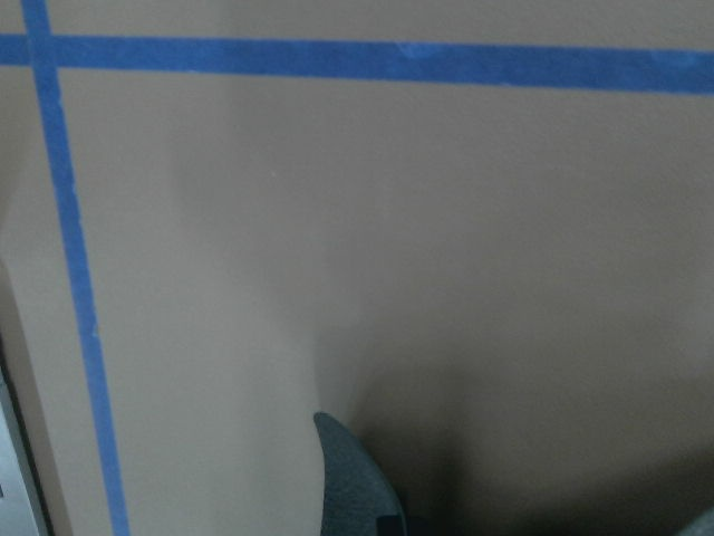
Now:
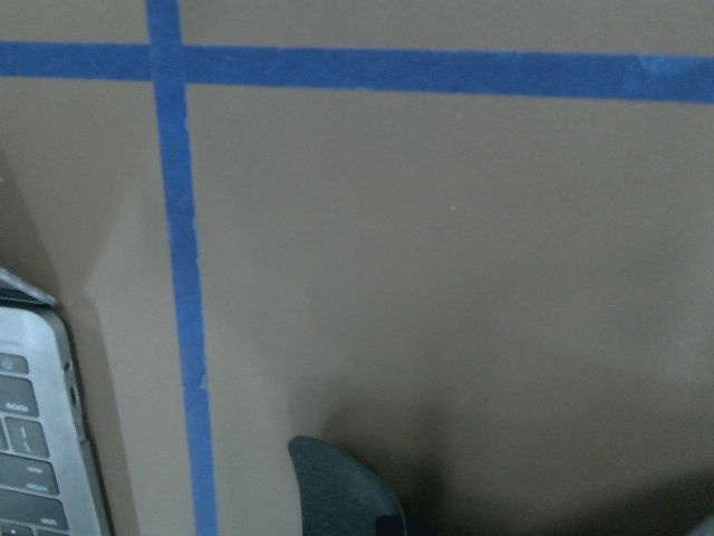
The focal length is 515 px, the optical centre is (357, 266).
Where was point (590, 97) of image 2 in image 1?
[368, 78]
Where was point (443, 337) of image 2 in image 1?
[280, 287]
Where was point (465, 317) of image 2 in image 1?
[295, 269]
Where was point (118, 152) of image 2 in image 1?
[10, 127]
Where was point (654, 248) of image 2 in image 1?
[434, 207]
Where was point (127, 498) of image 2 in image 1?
[45, 436]
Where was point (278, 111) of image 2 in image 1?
[130, 90]
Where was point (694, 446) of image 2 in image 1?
[489, 383]
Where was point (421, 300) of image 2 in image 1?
[259, 255]
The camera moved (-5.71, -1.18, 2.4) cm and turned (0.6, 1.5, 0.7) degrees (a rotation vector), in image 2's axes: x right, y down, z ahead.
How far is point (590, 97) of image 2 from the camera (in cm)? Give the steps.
Same point in image 1: (368, 78)
Lens distortion: small
Corrected for the turn = (368, 78) rotated by (-0.6, -1.5, -0.7) degrees = (352, 84)
Disparity in x = 352 - 590 = -238 px
Pixels from centre = 352 - 357 = -5 px
Depth = (focal length * move right - pixels from centre * move ahead) / disparity = (515 * (-5.71) - (-5) * 2.4) / (-238) = (-2940.65 - (-12)) / (-238) = -2928.65 / (-238) = 12.3 cm
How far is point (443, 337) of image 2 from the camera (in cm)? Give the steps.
Same point in image 1: (280, 287)
Lens distortion: small
Corrected for the turn = (280, 287) rotated by (-0.6, -1.5, -0.7) degrees = (266, 294)
Disparity in x = 266 - 443 = -177 px
Pixels from centre = 266 - 357 = -91 px
Depth = (focal length * move right - pixels from centre * move ahead) / disparity = (515 * (-5.71) - (-91) * 2.4) / (-177) = (-2940.65 - (-218.4)) / (-177) = -2722.25 / (-177) = 15.4 cm
